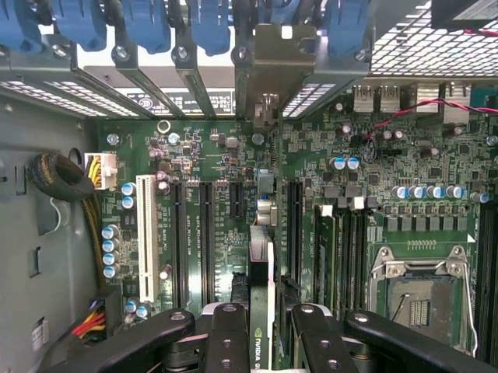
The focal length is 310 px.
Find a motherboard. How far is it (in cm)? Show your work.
Position in the image: (369, 214)
Edge pixels: (102, 220), (480, 234)
Apparent span = sqrt((480 - 102)^2 + (234 - 220)^2) = 378 px
Physical span ≈ 27.6 cm
Distance from the camera = focal length * physical span / apparent span = 310 * 27.6 / 378 = 22.6 cm
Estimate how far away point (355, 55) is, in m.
0.105
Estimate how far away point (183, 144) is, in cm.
21.4
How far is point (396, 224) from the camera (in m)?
0.217
